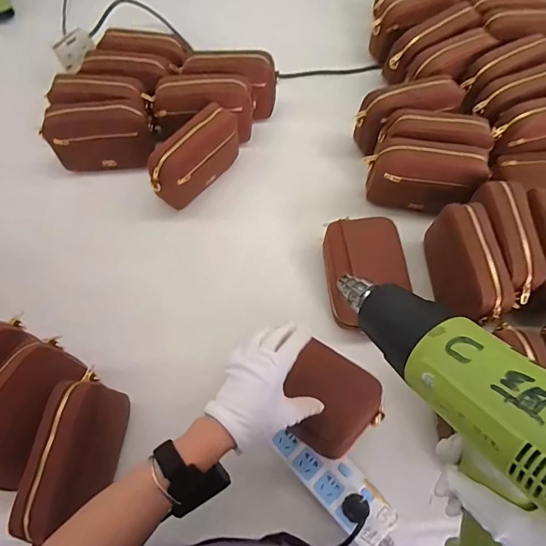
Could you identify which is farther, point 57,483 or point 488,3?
point 488,3

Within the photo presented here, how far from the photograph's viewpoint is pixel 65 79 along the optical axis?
2.446 ft

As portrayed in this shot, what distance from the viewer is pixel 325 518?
52.5cm

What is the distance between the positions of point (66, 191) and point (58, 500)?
59.0 cm

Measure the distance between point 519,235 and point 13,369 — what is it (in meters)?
0.754

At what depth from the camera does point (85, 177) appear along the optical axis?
788mm

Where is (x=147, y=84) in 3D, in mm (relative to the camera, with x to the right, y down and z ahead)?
(-244, -362, 752)

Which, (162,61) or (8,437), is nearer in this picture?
(8,437)

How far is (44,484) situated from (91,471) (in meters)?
0.064

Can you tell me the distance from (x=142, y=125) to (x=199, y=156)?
0.476 feet

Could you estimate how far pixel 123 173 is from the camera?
0.803 meters

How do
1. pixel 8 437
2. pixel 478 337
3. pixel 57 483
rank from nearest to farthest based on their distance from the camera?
pixel 478 337 → pixel 57 483 → pixel 8 437

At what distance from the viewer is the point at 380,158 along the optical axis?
0.697 metres

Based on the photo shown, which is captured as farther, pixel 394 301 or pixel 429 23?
pixel 429 23

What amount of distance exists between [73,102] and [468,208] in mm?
724

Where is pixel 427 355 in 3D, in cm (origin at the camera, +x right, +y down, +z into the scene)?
(11.3, 6.1, 28.6)

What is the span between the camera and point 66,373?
548 mm

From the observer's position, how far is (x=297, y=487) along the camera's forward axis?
0.542 metres

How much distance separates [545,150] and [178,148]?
2.217ft

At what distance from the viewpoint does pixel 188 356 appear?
711 millimetres

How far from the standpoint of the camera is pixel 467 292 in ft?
1.911

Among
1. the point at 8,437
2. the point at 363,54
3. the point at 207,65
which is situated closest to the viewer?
the point at 8,437

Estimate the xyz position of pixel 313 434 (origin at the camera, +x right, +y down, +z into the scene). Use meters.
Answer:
(0.050, 0.202, 0.473)
